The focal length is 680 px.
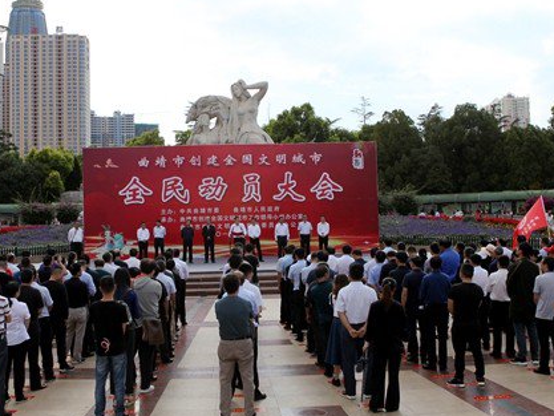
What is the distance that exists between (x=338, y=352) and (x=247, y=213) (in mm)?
16170

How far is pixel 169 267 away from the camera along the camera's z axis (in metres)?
10.7

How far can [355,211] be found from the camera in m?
23.9

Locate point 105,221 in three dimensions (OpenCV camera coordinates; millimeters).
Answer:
(-5953, 457, 23262)

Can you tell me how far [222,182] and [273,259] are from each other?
3.54m

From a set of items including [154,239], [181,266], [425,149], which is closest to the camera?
[181,266]

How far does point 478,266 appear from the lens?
9774mm

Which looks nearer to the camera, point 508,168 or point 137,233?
point 137,233

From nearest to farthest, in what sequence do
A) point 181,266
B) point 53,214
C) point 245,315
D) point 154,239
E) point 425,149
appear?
point 245,315 → point 181,266 → point 154,239 → point 53,214 → point 425,149

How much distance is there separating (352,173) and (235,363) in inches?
689

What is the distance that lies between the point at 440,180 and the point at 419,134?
4595 millimetres

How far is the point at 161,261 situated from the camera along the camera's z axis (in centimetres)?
1020

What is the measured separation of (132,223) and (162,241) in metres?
2.72

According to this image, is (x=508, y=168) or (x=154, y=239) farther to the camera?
(x=508, y=168)

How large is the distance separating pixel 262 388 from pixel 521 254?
13.8 ft

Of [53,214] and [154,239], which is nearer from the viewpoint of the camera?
[154,239]

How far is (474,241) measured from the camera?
2241 cm

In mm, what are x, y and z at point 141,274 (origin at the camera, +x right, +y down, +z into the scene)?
(-1645, 801, 8180)

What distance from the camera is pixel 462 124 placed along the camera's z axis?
47583 millimetres

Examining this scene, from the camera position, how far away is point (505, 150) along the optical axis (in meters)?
47.3

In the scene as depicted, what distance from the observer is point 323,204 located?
78.4 feet

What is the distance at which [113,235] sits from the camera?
22.7 metres

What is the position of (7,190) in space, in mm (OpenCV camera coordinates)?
(-19071, -1214, 46909)
